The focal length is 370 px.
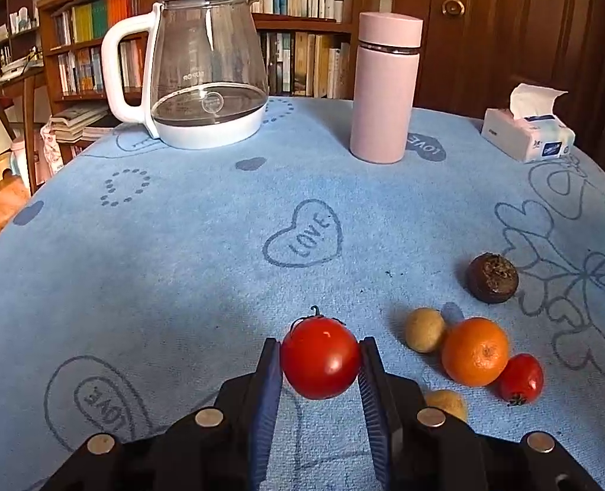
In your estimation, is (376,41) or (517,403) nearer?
(517,403)

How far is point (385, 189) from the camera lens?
1.114ft

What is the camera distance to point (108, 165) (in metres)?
0.356

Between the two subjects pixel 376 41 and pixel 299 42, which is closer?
pixel 376 41

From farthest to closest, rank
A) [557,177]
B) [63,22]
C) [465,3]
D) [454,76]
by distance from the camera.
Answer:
[63,22], [454,76], [465,3], [557,177]

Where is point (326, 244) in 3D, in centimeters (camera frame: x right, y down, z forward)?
(1.8, -0.1, 27.7)

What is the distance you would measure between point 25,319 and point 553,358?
14.34 inches

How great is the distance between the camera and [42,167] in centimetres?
173.7

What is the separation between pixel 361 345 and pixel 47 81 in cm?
208.9

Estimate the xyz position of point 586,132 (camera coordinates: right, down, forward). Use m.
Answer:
(0.989, -0.409, 0.943)

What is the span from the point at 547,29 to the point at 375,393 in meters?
1.302

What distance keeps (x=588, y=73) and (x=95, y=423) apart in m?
1.435

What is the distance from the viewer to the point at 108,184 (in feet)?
1.069

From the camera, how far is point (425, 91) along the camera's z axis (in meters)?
1.127

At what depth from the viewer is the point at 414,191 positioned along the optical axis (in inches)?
13.38

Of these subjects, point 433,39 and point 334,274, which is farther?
point 433,39

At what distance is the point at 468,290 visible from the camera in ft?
0.796

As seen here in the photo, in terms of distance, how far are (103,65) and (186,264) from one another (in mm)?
277

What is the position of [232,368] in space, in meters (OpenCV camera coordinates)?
(-0.039, 0.068, 0.192)

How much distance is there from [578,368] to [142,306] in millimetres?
297

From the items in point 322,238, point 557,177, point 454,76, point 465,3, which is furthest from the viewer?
point 454,76

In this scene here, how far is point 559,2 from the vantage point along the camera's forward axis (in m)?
0.751

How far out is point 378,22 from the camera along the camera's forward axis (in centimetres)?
29.4
